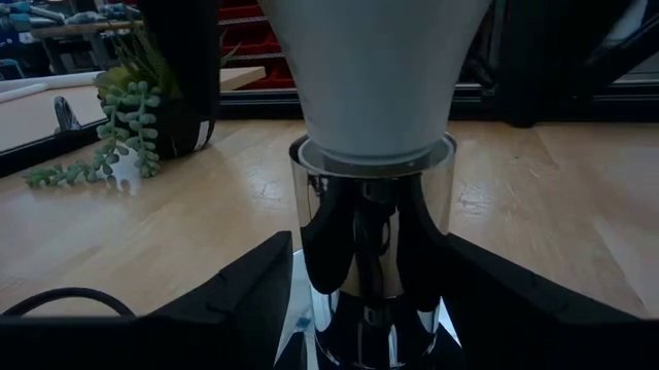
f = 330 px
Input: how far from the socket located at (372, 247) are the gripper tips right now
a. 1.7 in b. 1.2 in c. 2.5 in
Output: b. 1.2 in
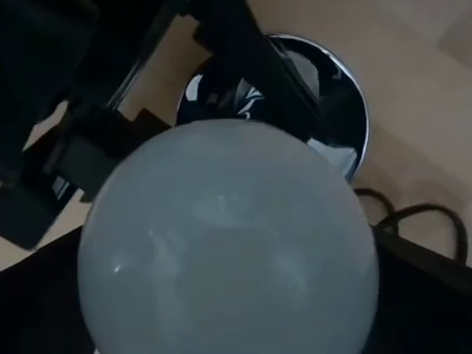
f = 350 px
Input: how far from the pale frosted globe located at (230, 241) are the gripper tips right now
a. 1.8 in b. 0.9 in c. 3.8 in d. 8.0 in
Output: a. 1.8 in
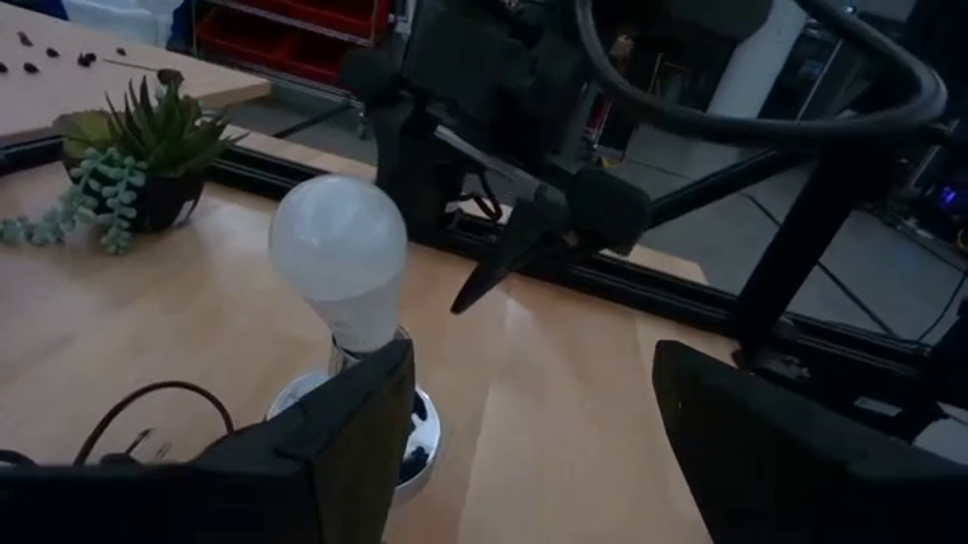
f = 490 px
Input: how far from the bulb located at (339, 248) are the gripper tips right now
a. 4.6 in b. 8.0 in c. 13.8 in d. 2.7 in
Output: a. 4.6 in
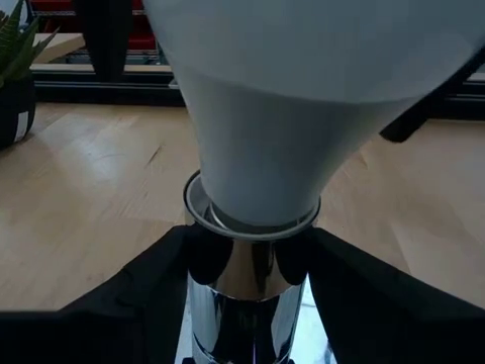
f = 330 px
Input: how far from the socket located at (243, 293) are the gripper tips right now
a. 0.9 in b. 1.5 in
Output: a. 0.9 in
